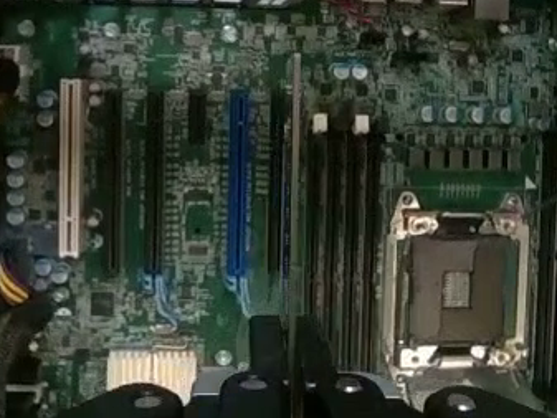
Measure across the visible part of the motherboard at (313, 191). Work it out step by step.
Physical span ≈ 27.9 cm
Edge pixels: (0, 210), (540, 179)
Apparent span = sqrt((540 - 0)^2 + (210 - 179)^2) = 541 px
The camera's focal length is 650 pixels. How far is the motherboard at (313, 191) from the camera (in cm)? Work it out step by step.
Depth = focal length * physical span / apparent span = 650 * 27.9 / 541 = 33.5 cm
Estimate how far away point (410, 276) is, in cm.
33.6
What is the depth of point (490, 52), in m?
0.336
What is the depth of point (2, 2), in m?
0.319
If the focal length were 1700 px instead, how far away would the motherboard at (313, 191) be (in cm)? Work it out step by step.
Depth = focal length * physical span / apparent span = 1700 * 27.9 / 541 = 87.7 cm
